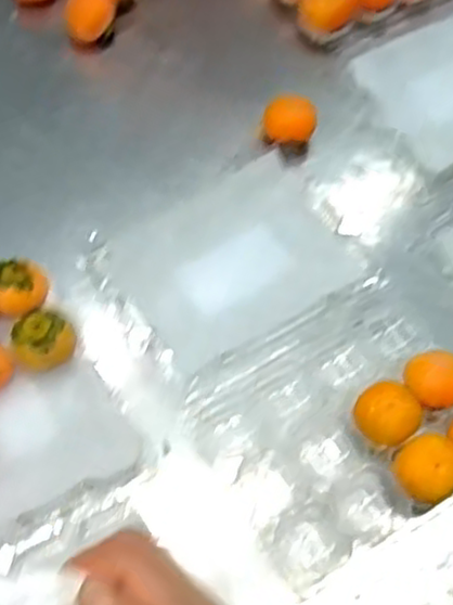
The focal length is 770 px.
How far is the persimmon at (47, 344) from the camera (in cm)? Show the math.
Edges: (10, 339), (77, 339)
True size: about 5.4 cm
Size in pixels = 77 - 10 = 67 px
Depth = focal length * true size / size in pixels = 770 * 5.4 / 67 = 62.1 cm
